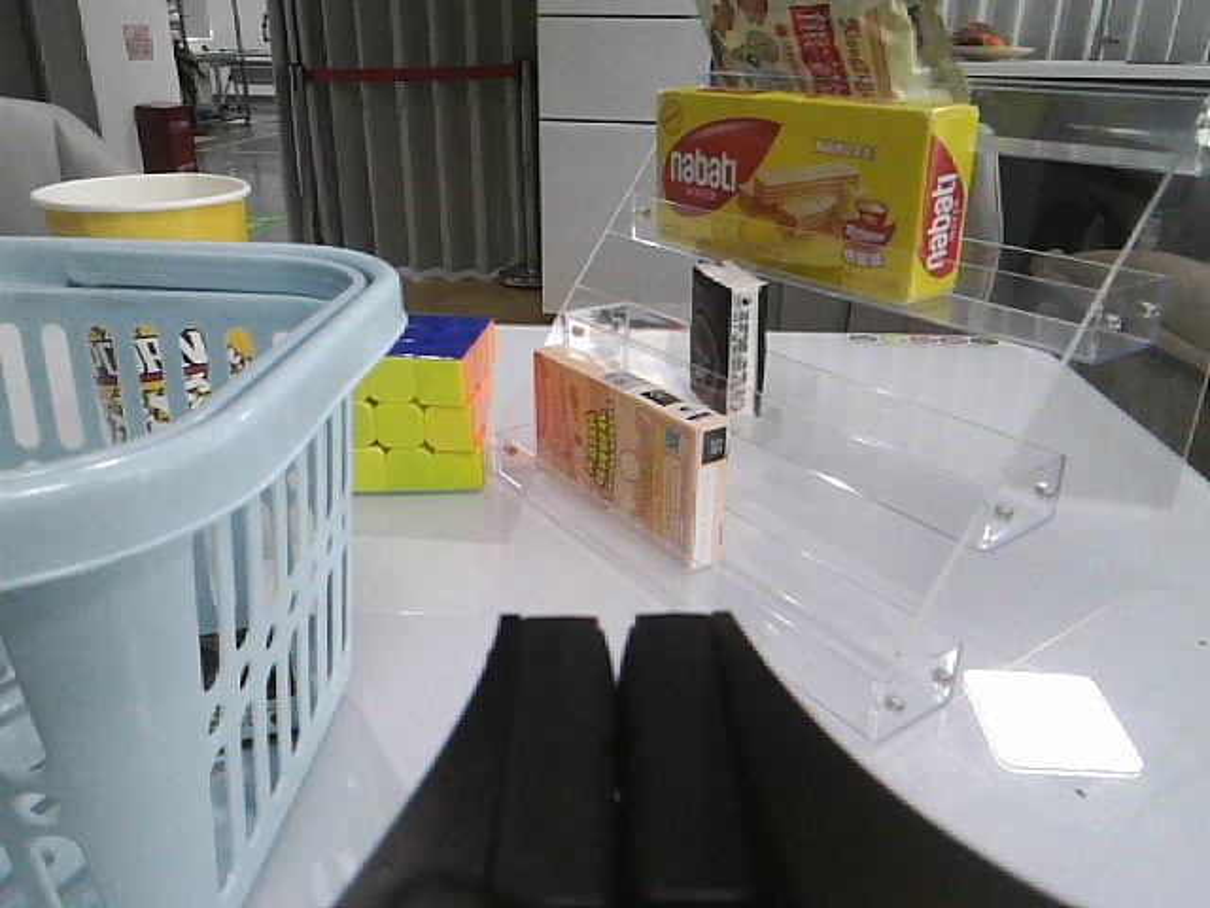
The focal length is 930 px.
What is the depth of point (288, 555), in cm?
29.8
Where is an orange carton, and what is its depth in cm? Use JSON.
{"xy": [829, 190], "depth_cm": 47.3}
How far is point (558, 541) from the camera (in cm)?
53.0
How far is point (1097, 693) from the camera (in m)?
0.413
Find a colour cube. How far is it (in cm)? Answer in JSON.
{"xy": [422, 405], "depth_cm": 55.5}
